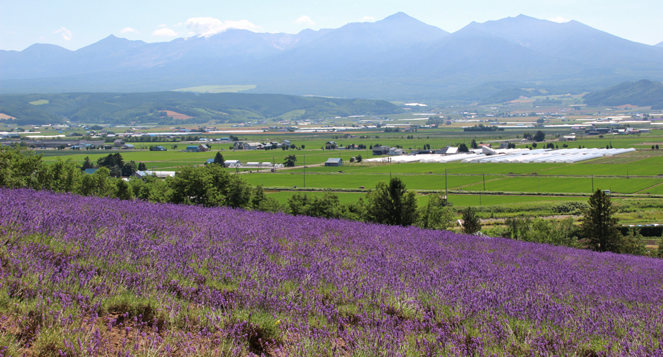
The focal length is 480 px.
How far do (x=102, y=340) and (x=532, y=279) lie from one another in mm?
5418

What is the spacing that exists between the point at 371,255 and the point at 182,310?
3117mm

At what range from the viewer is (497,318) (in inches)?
193

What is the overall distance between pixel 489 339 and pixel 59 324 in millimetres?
3583

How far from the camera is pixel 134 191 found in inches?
2195

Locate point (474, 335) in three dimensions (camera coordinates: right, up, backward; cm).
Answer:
(129, -143, -439)

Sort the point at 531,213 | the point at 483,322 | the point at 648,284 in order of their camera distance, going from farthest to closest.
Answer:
the point at 531,213
the point at 648,284
the point at 483,322

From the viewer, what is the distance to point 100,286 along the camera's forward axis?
445 cm

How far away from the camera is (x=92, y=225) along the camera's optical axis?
249 inches

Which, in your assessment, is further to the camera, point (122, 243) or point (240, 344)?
point (122, 243)

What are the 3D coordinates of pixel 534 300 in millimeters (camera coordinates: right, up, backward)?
(2338, -1407, -5562)

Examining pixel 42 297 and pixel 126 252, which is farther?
pixel 126 252

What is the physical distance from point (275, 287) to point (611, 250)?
3349 centimetres

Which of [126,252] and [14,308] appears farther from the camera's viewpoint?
[126,252]

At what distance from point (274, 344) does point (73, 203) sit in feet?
17.3

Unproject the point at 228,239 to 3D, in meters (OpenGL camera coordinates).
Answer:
(-1.40, -0.83, -6.57)

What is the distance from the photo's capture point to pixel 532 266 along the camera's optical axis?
7.86 meters

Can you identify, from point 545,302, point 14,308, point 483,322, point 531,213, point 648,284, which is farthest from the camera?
point 531,213

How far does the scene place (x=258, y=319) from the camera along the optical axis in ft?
14.3

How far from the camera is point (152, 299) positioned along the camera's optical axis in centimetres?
443

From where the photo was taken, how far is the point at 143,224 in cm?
666

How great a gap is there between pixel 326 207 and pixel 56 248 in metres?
38.2

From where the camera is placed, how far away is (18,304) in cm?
395
